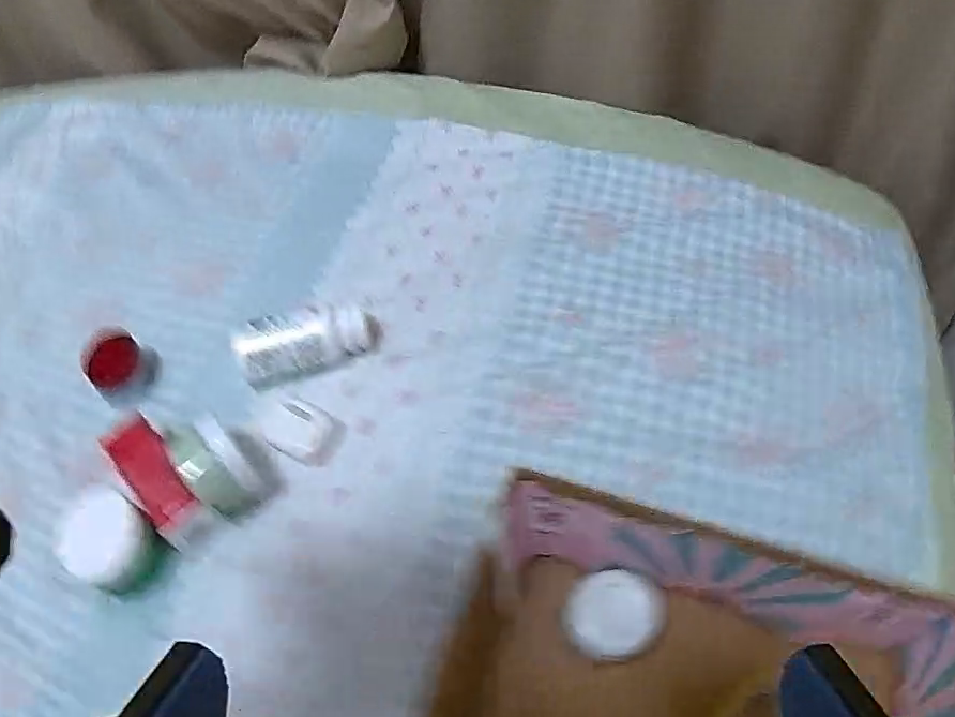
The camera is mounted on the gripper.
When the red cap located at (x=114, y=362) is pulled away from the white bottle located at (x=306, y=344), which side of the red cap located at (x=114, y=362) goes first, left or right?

left

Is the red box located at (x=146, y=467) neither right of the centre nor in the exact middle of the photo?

yes

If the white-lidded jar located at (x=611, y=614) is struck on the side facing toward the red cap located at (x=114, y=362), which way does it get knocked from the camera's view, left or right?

right

